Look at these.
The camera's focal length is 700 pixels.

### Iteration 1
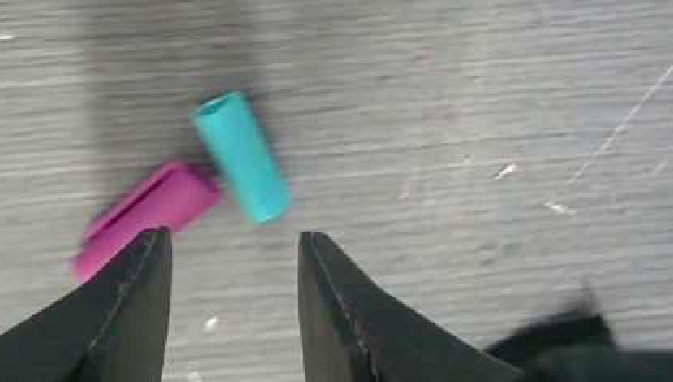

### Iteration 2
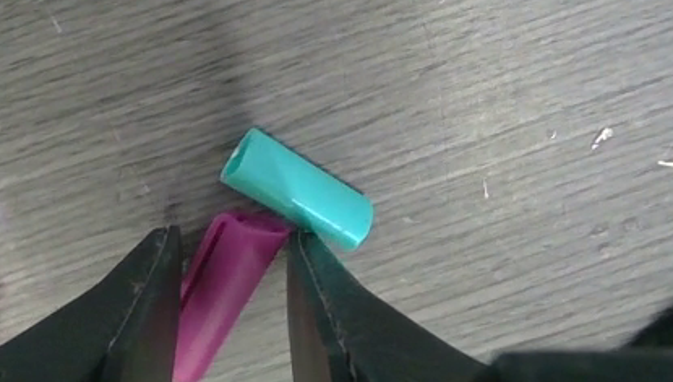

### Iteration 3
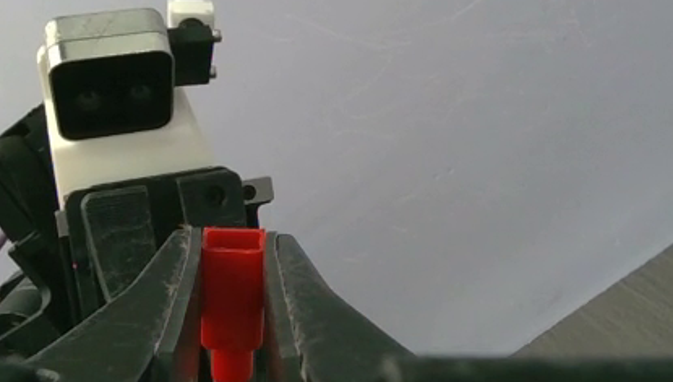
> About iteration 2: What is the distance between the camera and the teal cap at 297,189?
Close to 14.0 centimeters.
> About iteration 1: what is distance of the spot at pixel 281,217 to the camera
Looks like 17.9 centimeters.
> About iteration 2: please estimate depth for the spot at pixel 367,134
It's about 14.5 centimeters away.
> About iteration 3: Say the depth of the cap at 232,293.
Approximately 13.2 centimeters.
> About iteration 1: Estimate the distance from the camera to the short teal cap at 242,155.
Roughly 16.3 centimeters.
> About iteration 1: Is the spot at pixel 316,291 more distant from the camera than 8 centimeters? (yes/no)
yes
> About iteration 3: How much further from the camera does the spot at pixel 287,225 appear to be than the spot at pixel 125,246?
That's about 50.6 centimeters.
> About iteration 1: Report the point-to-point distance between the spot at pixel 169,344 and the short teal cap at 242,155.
Estimated: 6.2 centimeters.
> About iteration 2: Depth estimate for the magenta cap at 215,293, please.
Somewhere near 14.5 centimeters.
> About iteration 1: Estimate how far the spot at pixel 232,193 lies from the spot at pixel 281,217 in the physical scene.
Just about 1.4 centimeters.
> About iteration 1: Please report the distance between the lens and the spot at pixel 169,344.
I'd estimate 19.0 centimeters.
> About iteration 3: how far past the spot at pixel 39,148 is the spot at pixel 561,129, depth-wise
Estimated 44.3 centimeters.
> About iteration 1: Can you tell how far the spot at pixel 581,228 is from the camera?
Maybe 19.1 centimeters.
